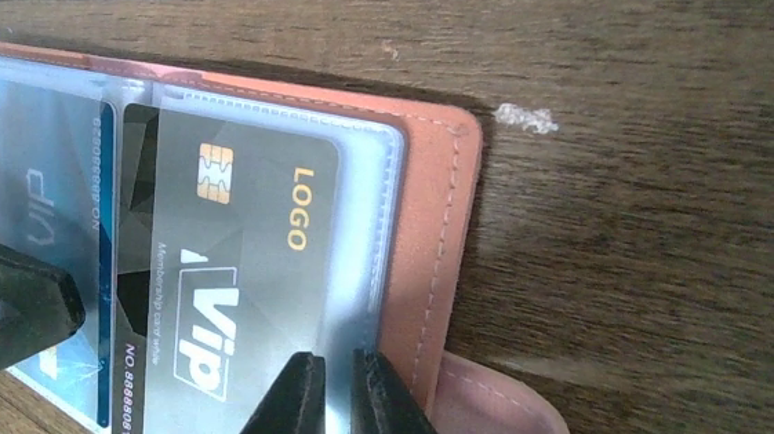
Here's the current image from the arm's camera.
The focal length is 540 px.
In the camera view, does sliding the blue credit card at (43,219) away from the grey VIP credit card at (224,288) mean moving it right or left? left
Which arrow key, left or right, moves a cursor on this image from the grey VIP credit card at (224,288) toward the blue credit card at (43,219)? left
Using screen coordinates where y increases downward, is the dy needed to move a cursor from the grey VIP credit card at (224,288) to the blue credit card at (43,219) negative or positive? negative
